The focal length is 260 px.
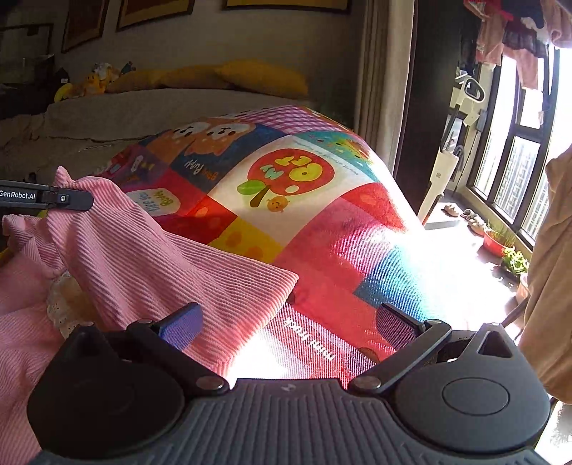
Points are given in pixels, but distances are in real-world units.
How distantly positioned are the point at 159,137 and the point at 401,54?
31.83 inches

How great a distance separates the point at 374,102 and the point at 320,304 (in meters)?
0.81

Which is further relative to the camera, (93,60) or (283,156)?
(93,60)

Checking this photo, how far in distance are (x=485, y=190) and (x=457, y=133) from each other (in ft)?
2.74

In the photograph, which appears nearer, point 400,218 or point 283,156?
point 400,218

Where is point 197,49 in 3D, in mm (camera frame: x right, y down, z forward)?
(-509, -1081, 1162)

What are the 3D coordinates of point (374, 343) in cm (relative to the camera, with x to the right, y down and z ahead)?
(7.4, 8.7, 21.0)

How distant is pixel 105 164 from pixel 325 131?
679mm

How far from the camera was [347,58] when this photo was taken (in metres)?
1.05

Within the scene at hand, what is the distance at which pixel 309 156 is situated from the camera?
1.370ft

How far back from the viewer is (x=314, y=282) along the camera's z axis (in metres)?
0.27

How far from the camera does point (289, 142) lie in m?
0.46

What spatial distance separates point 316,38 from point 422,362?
1425 mm

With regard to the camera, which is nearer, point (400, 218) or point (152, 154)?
point (400, 218)

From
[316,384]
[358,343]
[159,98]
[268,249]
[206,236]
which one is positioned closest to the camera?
[316,384]

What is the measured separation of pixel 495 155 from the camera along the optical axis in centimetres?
239.3

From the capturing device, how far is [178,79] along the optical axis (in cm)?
111.7

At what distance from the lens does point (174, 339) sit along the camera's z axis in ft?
0.31

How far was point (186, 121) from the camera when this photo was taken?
1.16 metres

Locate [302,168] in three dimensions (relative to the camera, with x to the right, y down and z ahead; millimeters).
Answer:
(21, -109, 390)

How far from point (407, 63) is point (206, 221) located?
2.742ft

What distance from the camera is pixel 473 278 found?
1.49 metres

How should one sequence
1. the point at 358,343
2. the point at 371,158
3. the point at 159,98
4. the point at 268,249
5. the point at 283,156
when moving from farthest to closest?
the point at 159,98 > the point at 371,158 > the point at 283,156 > the point at 268,249 > the point at 358,343
